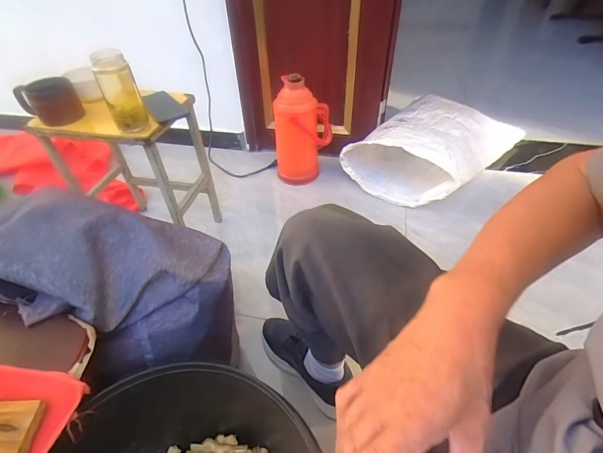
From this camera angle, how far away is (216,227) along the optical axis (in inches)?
45.98

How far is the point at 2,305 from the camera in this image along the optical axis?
0.441 metres

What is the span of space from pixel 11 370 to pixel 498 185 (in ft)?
4.815

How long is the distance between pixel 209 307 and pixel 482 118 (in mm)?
1244

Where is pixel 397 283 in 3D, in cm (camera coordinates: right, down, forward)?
(10.5, 6.2, 38.1)

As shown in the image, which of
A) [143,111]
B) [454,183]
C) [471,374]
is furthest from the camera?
[454,183]

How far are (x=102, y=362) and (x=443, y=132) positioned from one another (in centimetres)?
118.1

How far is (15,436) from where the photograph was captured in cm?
31.5

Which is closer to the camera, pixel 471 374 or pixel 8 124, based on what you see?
pixel 471 374

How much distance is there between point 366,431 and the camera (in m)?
0.233

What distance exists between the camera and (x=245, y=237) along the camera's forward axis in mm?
1126

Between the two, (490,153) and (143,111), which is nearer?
(143,111)

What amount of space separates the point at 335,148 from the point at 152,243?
1.076m

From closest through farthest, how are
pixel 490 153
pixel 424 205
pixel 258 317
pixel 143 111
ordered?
pixel 143 111 < pixel 258 317 < pixel 424 205 < pixel 490 153

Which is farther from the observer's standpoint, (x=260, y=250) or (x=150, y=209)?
(x=150, y=209)

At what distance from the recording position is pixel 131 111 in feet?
2.316

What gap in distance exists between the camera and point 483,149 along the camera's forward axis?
1269mm

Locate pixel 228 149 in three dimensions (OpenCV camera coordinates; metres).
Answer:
(-0.312, -0.328, 1.479)

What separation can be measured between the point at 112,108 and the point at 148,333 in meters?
0.472

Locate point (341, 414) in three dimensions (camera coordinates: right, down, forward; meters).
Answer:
(0.031, 0.144, 0.267)

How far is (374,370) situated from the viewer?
0.270m

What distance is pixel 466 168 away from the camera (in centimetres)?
111.3

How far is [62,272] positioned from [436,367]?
0.424m
